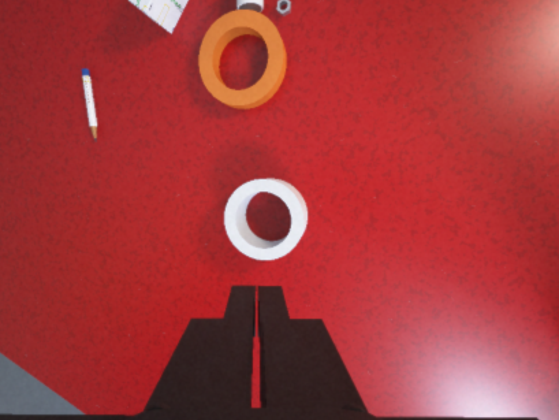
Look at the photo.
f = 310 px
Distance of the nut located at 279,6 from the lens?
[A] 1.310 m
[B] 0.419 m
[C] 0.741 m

[B] 0.419 m

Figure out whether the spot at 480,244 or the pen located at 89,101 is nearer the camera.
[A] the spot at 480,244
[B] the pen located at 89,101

[A] the spot at 480,244

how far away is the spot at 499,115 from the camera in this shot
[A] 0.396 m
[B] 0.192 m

[A] 0.396 m

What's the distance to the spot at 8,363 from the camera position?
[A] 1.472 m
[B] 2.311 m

[A] 1.472 m

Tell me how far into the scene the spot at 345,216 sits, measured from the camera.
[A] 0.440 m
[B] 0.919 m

[A] 0.440 m

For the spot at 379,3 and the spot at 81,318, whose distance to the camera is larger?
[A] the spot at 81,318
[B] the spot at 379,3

[A] the spot at 81,318

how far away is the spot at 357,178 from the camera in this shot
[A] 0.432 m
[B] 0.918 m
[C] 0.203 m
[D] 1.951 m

[A] 0.432 m

